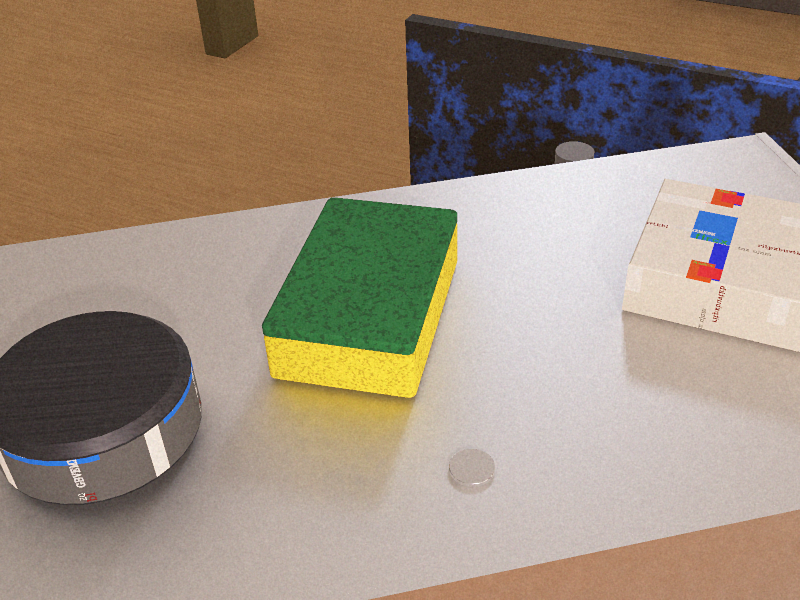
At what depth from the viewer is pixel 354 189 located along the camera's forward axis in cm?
254.5

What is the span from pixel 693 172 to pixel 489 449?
246 mm

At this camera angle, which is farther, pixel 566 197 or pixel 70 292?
pixel 566 197

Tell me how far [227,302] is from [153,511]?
0.422 ft

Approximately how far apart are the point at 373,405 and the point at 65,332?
135mm

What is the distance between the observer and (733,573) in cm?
37.7

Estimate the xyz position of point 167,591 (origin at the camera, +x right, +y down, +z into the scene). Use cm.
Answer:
(-8.4, 10.5, 34.0)

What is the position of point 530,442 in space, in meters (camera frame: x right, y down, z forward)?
(0.054, 0.059, 0.389)

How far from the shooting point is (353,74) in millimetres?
3083

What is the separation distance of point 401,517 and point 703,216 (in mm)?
217

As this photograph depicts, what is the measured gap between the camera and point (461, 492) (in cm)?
37.0

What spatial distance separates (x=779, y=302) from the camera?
0.412m

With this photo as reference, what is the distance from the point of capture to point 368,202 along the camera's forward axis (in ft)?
1.553

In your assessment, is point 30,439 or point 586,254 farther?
point 586,254

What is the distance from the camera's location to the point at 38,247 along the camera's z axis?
1.670ft

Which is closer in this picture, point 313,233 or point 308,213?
point 313,233

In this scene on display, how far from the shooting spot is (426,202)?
1.736ft
